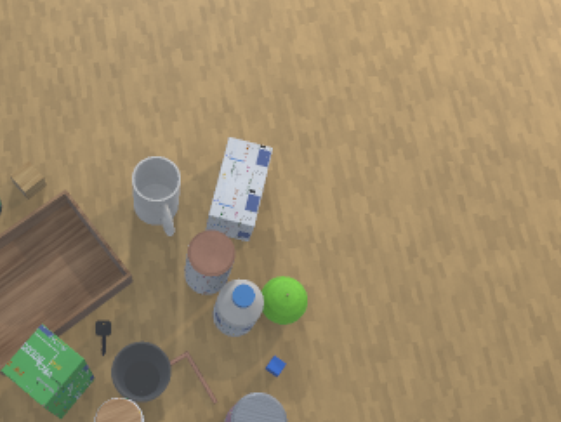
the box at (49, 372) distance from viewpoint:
1.0 meters.
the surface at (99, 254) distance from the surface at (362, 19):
0.6 meters.
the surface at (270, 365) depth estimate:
1.2 meters.
